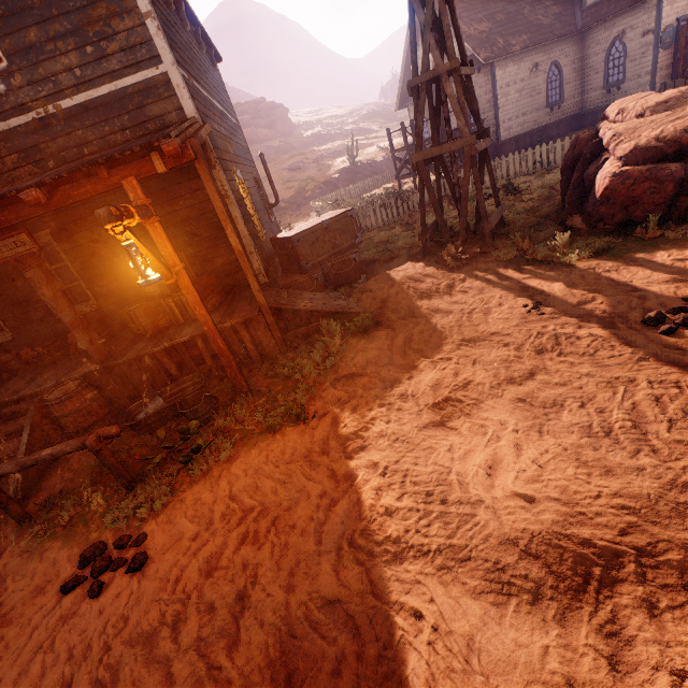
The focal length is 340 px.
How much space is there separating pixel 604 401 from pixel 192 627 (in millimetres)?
4232

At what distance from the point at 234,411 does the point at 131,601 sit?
2.60 metres

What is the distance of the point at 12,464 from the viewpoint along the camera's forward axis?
4195 mm

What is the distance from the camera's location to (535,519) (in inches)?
106

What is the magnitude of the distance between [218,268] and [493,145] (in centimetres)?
2041

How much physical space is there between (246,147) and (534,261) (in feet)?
36.0

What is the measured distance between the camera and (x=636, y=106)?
7.25 metres

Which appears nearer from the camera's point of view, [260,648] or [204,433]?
[260,648]

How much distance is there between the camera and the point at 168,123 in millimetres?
6246

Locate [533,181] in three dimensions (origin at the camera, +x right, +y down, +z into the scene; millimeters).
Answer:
(6817, -5851, 12359)

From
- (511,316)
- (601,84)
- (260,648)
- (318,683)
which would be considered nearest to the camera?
(318,683)

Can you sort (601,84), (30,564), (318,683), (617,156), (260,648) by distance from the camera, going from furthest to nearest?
1. (601,84)
2. (617,156)
3. (30,564)
4. (260,648)
5. (318,683)

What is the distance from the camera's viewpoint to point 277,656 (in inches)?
95.6

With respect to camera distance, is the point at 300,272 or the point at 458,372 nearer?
the point at 458,372

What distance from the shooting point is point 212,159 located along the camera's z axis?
6570 millimetres

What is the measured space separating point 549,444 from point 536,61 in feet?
81.5

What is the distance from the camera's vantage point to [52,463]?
221 inches

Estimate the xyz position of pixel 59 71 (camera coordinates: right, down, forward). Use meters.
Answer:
(-4.76, -4.56, 5.76)

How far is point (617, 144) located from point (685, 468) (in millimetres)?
6841

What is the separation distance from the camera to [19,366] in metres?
7.16

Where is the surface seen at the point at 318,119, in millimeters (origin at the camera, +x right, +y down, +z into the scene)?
(-4555, -40417, 62031)

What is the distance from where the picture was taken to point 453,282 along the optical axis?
7.05m

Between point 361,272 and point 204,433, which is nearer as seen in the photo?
point 204,433
